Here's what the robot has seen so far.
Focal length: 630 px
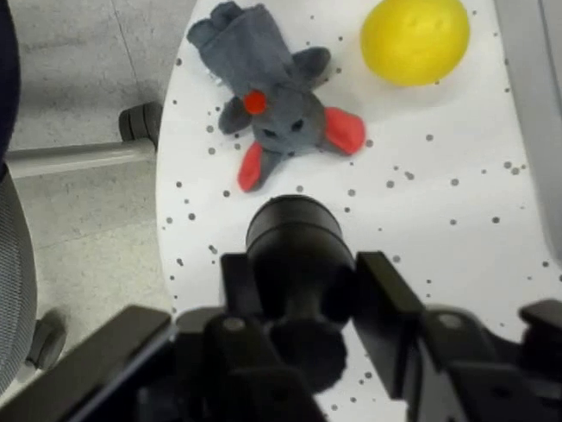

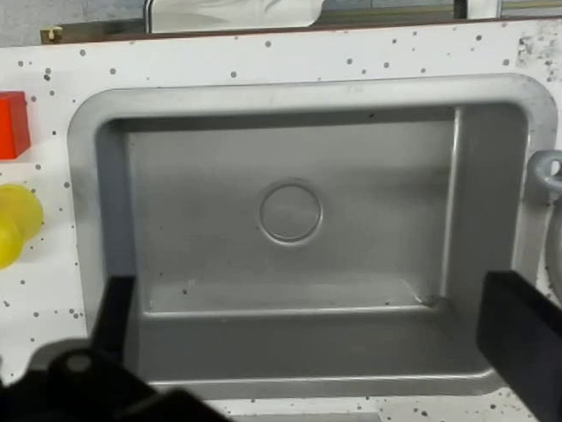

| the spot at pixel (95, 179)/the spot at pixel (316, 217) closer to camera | The spot at pixel (95, 179). |
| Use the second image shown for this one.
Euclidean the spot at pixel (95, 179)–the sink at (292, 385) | 168 millimetres. |
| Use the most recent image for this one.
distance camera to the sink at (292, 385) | 377 millimetres. |
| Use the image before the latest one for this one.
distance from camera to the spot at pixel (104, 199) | 887 millimetres. |
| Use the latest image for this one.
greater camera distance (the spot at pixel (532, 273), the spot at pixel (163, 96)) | The spot at pixel (532, 273). |
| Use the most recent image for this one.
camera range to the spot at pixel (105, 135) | 343 millimetres. |
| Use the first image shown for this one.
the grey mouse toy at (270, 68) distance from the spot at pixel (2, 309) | 301 millimetres. |
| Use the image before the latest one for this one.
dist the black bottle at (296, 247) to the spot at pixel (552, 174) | 141 millimetres. |
